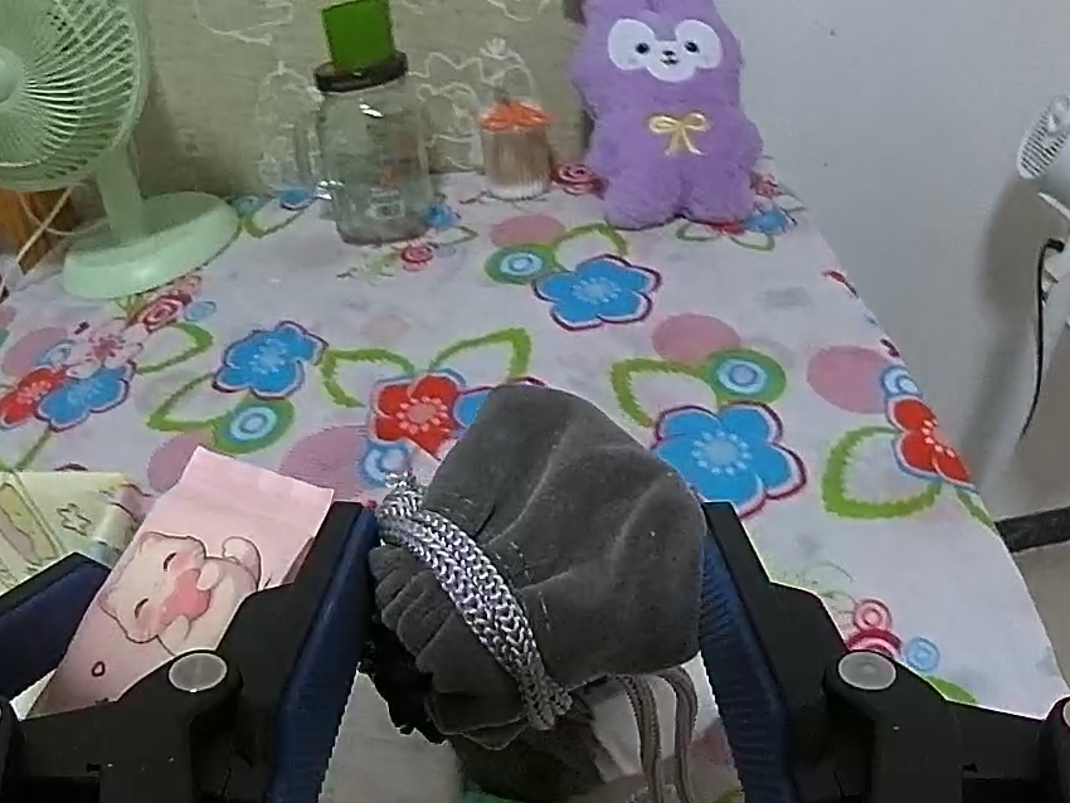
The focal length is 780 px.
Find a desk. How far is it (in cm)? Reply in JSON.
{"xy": [412, 319], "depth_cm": 51.3}
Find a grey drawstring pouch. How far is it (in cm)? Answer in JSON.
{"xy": [551, 574], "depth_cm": 10.9}
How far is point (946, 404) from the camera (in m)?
0.90
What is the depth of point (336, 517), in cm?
11.3
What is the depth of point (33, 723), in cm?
6.8
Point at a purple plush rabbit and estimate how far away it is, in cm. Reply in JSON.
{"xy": [666, 108], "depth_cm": 56.9}
